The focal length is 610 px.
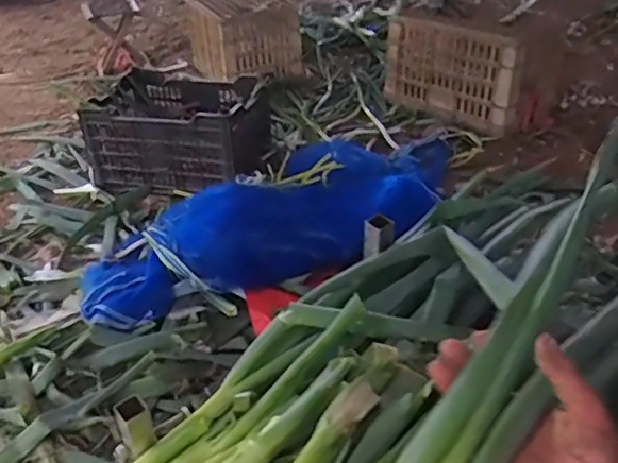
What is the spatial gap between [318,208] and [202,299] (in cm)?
41.6

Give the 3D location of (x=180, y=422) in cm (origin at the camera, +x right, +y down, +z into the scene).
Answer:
(-13.2, 19.6, 61.7)

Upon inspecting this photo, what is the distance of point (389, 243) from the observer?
0.726 metres

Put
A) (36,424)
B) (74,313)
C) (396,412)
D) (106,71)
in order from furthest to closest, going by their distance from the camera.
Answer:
1. (106,71)
2. (74,313)
3. (36,424)
4. (396,412)

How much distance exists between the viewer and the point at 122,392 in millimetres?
1050

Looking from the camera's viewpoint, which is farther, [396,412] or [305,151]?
[305,151]

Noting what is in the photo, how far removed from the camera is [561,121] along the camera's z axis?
85.67 inches

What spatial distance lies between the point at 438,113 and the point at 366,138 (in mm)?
314

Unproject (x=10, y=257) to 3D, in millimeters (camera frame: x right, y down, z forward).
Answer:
(-735, 64, 1452)

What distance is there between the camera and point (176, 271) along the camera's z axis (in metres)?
1.268

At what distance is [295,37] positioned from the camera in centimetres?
240.6

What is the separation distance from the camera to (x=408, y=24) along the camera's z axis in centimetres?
206.0

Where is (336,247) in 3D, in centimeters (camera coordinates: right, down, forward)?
(6.8, 4.1, 150.6)

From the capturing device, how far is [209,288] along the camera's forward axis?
124.6cm

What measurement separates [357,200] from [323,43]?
4.244ft

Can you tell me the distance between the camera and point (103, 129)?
1.639m

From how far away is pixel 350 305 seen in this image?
0.603 metres

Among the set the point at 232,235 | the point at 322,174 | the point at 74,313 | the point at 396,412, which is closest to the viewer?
the point at 396,412

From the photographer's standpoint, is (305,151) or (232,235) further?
(305,151)

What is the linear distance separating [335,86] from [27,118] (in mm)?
1183

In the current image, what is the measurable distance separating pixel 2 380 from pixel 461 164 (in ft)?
4.820

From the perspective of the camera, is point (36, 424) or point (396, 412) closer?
point (396, 412)

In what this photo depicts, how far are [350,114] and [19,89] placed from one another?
1.441 meters
